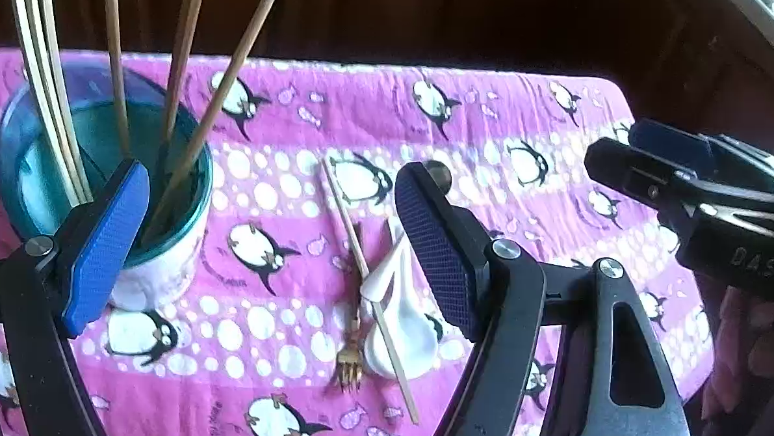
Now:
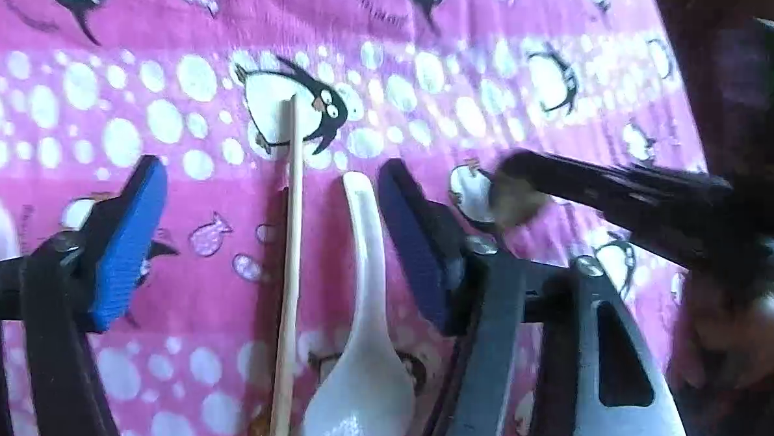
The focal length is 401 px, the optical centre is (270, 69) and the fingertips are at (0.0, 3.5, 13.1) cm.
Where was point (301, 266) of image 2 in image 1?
[368, 264]
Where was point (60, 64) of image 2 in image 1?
[225, 151]
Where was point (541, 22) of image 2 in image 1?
[519, 127]
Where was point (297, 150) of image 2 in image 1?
[363, 202]
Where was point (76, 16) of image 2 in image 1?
[237, 123]
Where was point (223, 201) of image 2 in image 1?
[325, 228]
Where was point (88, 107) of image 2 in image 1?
[244, 176]
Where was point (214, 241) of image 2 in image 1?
[320, 248]
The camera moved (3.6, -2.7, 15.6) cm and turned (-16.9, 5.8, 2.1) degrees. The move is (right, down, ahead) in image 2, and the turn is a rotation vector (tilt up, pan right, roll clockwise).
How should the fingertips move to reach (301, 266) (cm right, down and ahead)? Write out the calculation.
Match in image 1: (368, 264)
Lens distortion: too large to triangulate
Depth ≈ 16.0 cm
Right of the camera ≈ 1.3 cm
Down from the camera ≈ 8.6 cm
Offset = (right, down, depth) - fingertips = (1.3, 8.6, 16.0) - (0.0, 3.5, 13.1) = (1.3, 5.1, 2.9) cm
Between the fingers? no
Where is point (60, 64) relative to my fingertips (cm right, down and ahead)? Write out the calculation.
Match in image 1: (225, 151)
Lens distortion: too large to triangulate
Depth ≈ 18.9 cm
Right of the camera ≈ -11.0 cm
Down from the camera ≈ -0.3 cm
Offset = (right, down, depth) - fingertips = (-11.0, -0.3, 18.9) - (0.0, 3.5, 13.1) = (-11.0, -3.8, 5.8) cm
Between the fingers? no
